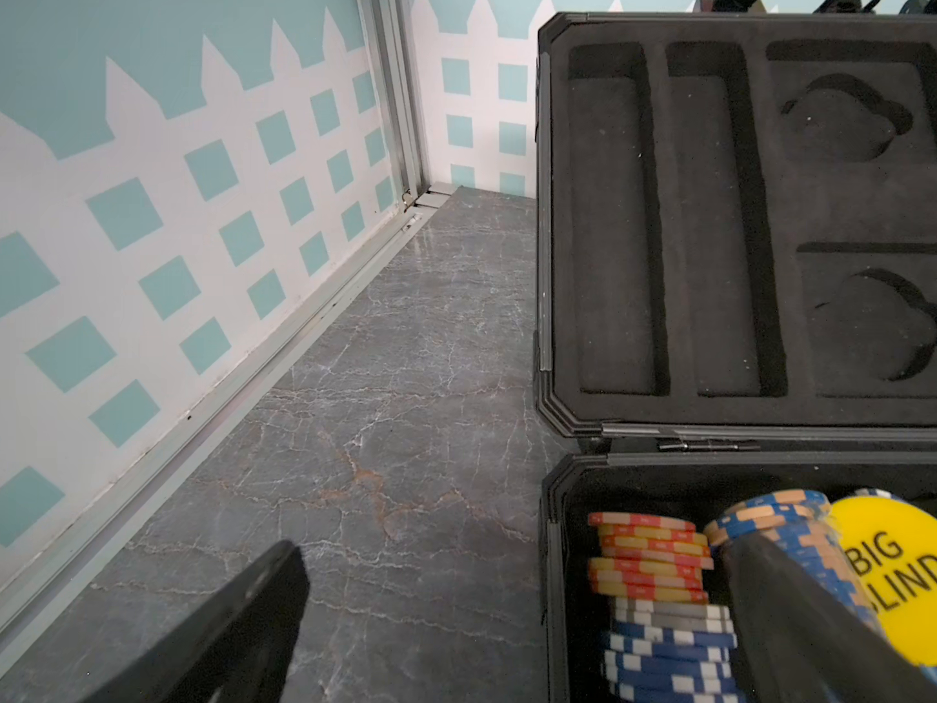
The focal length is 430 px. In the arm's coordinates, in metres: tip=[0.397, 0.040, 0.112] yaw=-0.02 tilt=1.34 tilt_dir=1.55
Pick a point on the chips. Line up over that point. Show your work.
Chips: pixel (650, 569)
Going straight down, the gripper lands at: (517, 690)
Error right in the picture ≈ 0.044 m
Error up in the picture ≈ 0.019 m
Picture right, in the arm's axes = (cos(yaw), sin(yaw)) = (cos(-0.02), sin(-0.02)) = (1.000, -0.020)
Picture up, in the arm's axes = (-sin(yaw), cos(yaw)) = (0.020, 1.000)
Move = error right × picture right + error up × picture up = 0.044 × (1.000, -0.020) + 0.019 × (0.020, 1.000) = (0.044, 0.018) m
Target = tip + move = (0.397, 0.040) + (0.044, 0.018) = (0.441, 0.058) m
Length of the move = √(0.044² + 0.018²) = 0.048 m
Lined up to begin with (within 0.02 m)? 0.048 ≥ 0.02, so no
